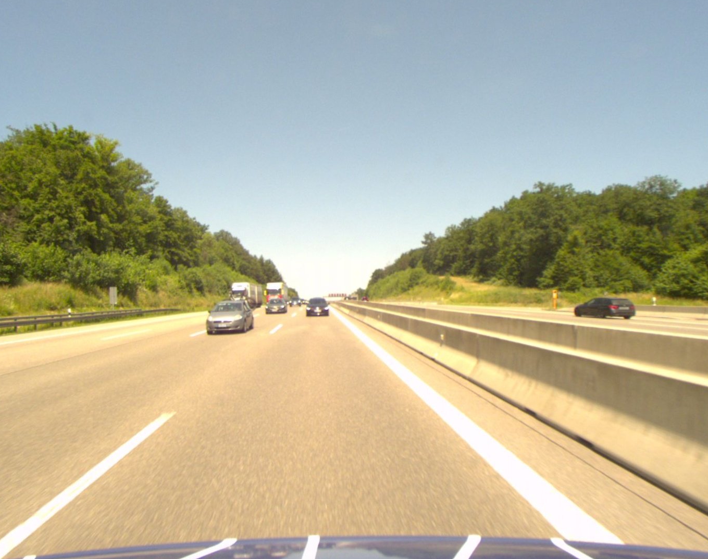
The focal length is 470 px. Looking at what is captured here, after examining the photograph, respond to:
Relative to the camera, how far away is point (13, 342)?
65.9ft

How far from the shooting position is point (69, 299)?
1473 inches

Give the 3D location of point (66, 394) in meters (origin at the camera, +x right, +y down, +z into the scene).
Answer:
(-5.34, 2.13, 8.21)

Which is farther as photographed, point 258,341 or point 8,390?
point 258,341

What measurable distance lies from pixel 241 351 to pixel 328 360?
348 cm

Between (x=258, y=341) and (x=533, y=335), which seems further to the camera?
(x=258, y=341)

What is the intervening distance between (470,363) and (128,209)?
77.9 m

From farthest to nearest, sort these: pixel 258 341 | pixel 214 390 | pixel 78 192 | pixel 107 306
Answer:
1. pixel 78 192
2. pixel 107 306
3. pixel 258 341
4. pixel 214 390

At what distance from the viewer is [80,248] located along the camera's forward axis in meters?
48.0

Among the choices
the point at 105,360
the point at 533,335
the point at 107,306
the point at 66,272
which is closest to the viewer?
the point at 533,335

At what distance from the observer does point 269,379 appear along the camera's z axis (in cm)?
928

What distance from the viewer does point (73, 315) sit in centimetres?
3204

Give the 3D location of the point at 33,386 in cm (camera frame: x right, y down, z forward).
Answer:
(-660, 219, 903)

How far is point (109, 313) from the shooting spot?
37626mm

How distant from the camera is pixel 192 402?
7.34 meters

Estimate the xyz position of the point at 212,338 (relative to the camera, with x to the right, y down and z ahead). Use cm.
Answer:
(-591, 244, 1886)

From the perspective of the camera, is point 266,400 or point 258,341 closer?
point 266,400

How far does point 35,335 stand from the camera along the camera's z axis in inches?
934

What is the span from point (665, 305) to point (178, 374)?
89.8 feet

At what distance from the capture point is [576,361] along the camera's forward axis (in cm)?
872

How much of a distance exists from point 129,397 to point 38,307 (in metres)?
32.0

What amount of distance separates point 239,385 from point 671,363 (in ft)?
22.3

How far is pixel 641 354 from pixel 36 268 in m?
48.0
